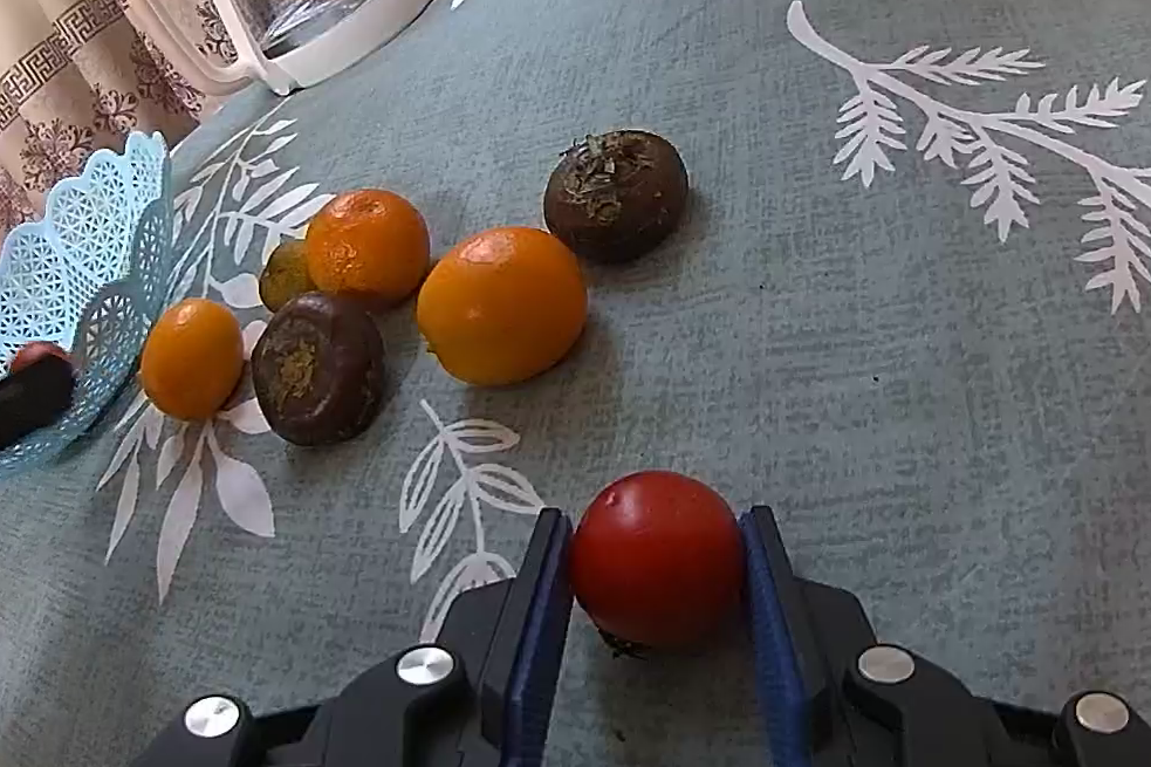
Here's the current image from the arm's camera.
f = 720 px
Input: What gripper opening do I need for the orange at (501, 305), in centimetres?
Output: 4.1 centimetres
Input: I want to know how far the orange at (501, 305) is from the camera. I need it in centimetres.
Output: 16.2 centimetres
